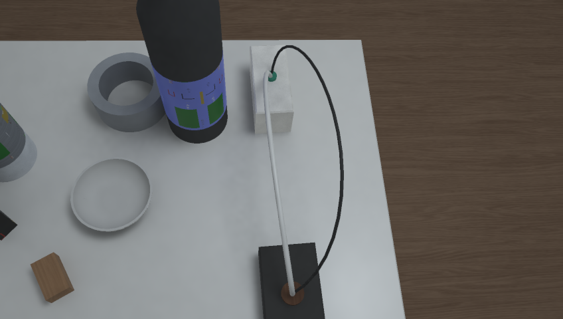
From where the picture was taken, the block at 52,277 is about 59.4 cm away.
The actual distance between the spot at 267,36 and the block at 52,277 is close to 151.2 cm.
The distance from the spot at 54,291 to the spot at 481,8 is 204.4 cm.
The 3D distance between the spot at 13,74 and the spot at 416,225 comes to 129.4 cm.
